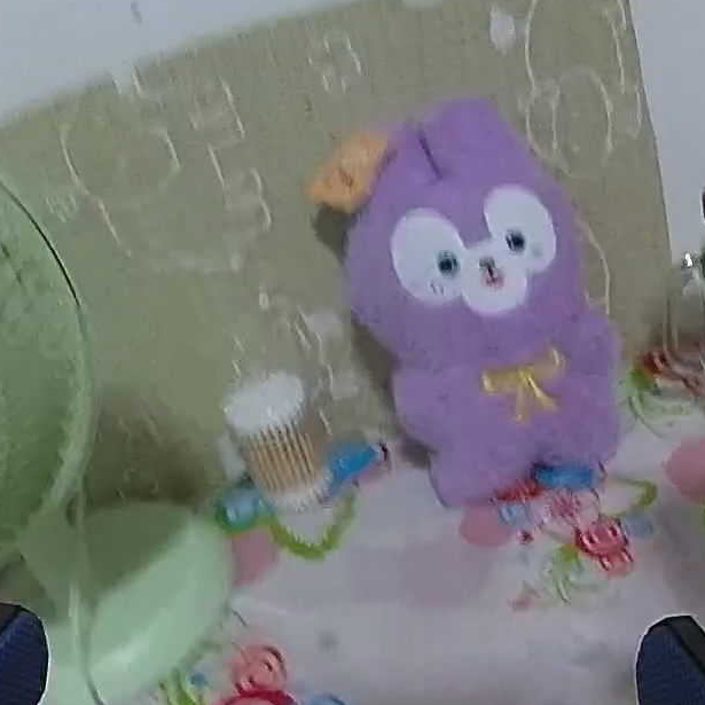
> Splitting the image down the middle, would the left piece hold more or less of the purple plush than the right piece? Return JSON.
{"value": "less"}
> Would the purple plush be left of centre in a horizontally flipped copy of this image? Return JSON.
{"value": "yes"}
